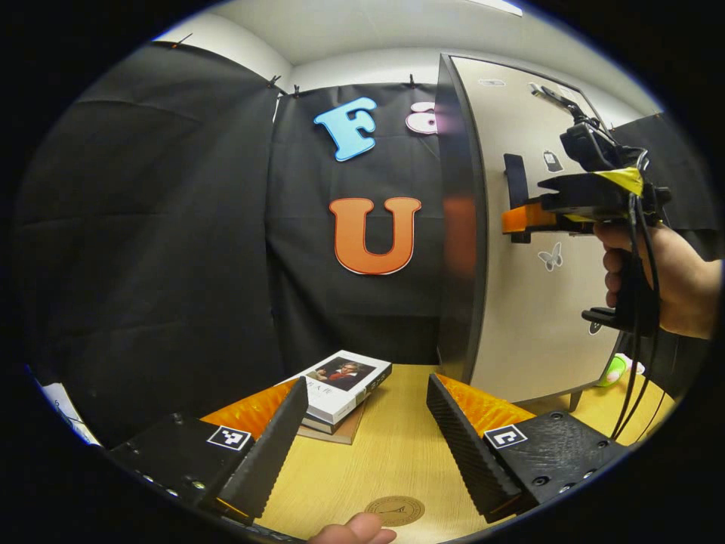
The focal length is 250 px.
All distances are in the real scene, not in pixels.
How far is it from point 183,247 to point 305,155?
567mm

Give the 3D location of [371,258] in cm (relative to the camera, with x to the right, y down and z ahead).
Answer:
(2.8, -5.1, 78.1)

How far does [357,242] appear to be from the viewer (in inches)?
30.97

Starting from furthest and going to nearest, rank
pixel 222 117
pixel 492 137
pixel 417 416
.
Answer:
1. pixel 222 117
2. pixel 417 416
3. pixel 492 137

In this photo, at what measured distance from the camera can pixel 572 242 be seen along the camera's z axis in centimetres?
26.5

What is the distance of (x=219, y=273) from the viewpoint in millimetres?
660

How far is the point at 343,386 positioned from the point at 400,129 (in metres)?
0.95

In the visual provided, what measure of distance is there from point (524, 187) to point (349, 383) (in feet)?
1.70

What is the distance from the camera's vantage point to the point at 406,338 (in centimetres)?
77.3

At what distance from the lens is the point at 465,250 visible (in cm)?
37.3

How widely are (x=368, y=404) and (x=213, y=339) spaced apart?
52.7 centimetres

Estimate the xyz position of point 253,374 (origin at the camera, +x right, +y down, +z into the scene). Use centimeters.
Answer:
(-40.4, 42.2, 74.8)

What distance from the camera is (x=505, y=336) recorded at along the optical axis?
0.30m

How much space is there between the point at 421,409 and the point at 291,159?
3.323 ft

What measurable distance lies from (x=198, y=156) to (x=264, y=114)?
35.1 centimetres

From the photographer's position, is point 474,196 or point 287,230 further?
point 287,230

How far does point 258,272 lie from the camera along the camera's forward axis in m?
0.77

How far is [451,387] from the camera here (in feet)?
0.39

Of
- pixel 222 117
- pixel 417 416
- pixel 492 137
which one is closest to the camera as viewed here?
pixel 492 137

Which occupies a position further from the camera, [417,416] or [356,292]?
[356,292]

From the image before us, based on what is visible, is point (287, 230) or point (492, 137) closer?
point (492, 137)

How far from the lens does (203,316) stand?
62.0 cm

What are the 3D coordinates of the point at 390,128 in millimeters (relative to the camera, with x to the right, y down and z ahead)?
(100, -619, 760)
